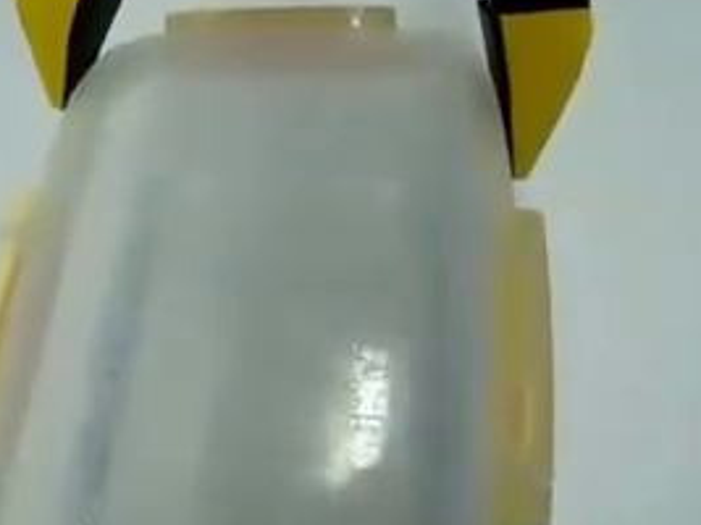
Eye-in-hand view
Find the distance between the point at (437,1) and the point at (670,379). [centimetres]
18.9 centimeters.

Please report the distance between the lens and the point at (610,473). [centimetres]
15.6 centimeters.

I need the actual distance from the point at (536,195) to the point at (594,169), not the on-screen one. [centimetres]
3.2 centimeters.

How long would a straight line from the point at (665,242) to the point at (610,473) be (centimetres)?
8.9 centimeters.

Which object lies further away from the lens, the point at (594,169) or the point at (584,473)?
The point at (594,169).

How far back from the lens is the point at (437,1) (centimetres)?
24.4 centimeters.

